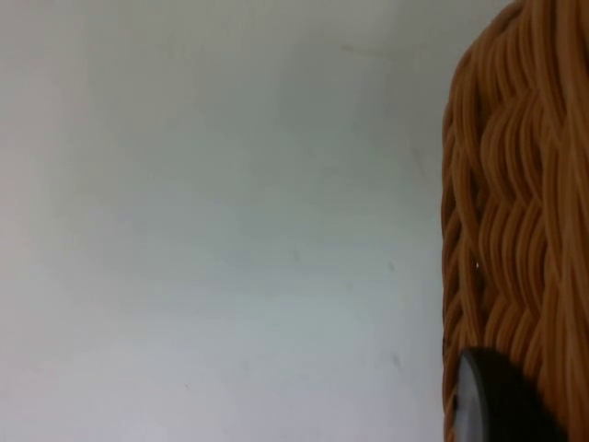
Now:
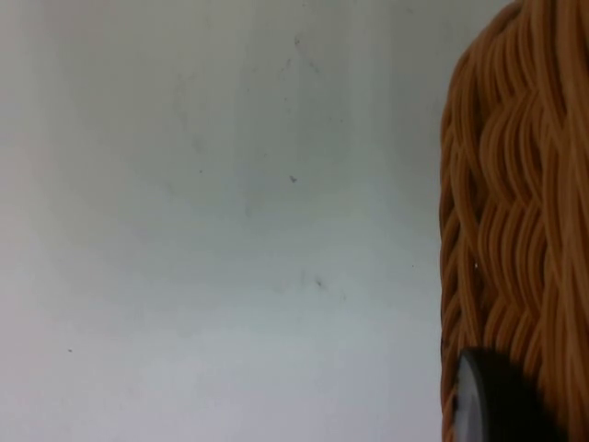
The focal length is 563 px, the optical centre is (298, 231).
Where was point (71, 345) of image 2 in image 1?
[188, 385]
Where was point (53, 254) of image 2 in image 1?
[191, 301]
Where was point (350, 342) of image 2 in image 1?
[413, 420]
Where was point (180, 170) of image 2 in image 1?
[303, 244]
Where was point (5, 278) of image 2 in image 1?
[148, 316]
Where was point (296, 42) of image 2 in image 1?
[412, 149]
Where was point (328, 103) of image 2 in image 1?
[428, 204]
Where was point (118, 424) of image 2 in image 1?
out of view
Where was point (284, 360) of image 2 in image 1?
[356, 429]
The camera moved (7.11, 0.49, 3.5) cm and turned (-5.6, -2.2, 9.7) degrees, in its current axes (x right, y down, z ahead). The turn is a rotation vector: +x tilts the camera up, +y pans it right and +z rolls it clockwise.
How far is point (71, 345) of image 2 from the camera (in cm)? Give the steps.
In image 1: (188, 385)
Lens distortion: small
Without the rotation = (188, 385) rotated by (5.6, 2.2, -9.7) degrees = (235, 341)
Shift in x = 235 - 71 = 164 px
Pixels from centre = 235 - 298 = -63 px
Depth = (focal length × move right - pixels from centre × move ahead) / shift = (563 × 7.11 - (-63) × 3.5) / 164 = (4002.93 - (-220.5)) / 164 = 4223.43 / 164 = 25.8 cm
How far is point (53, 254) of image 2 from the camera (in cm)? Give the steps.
In image 1: (191, 301)
Lens distortion: small
Without the rotation = (191, 301) rotated by (5.6, 2.2, -9.7) degrees = (222, 261)
Shift in x = 222 - 53 = 169 px
Pixels from centre = 222 - 298 = -76 px
Depth = (focal length × move right - pixels from centre × move ahead) / shift = (563 × 7.11 - (-76) × 3.5) / 169 = (4002.93 - (-266)) / 169 = 4268.93 / 169 = 25.3 cm
